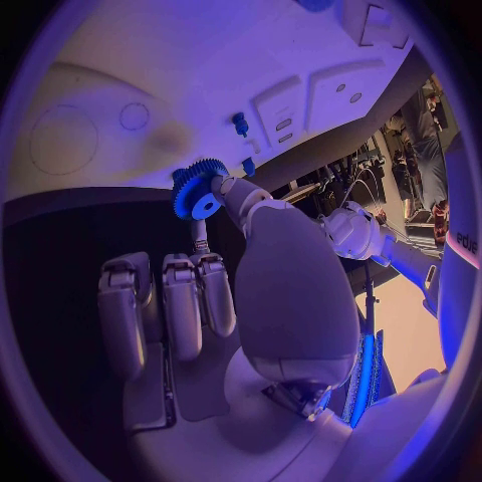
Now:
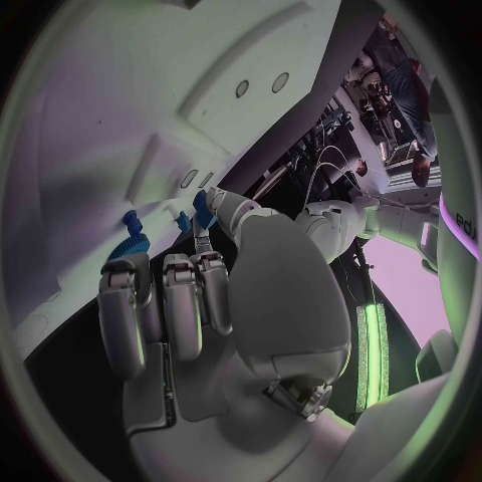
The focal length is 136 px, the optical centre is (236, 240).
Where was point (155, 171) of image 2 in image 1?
[284, 96]
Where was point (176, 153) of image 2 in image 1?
[297, 97]
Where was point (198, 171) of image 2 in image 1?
[290, 124]
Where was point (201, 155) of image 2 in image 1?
[299, 113]
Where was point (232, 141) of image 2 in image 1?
[315, 119]
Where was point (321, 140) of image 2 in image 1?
[353, 172]
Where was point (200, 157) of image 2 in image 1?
[298, 114]
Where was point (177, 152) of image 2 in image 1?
[297, 97]
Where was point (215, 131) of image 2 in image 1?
[316, 103]
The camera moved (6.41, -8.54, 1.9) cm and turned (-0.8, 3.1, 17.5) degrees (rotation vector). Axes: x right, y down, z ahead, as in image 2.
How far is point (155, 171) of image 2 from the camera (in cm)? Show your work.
Match in image 1: (284, 96)
Lens distortion: too large to triangulate
Depth by eye ≈ 8.3 cm
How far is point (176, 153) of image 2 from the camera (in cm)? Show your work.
Match in image 1: (297, 97)
Lens distortion: too large to triangulate
Depth by eye ≈ 8.8 cm
